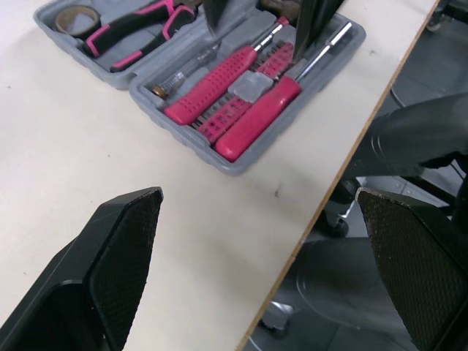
Prompt: Looking at the picture, what's the actual width of the perforated pink handle at pixel (186,110)?
Response: 0.021 meters

Prompt: If I'm looking through this camera, how far away is the tape roll?
(A) 0.545 meters
(B) 0.268 meters
(C) 1.109 meters
Response: B

Prompt: Which one is less deep in the scene, the tool case or the perforated pink handle at pixel (186,110)?
(A) the perforated pink handle
(B) the tool case
Response: A

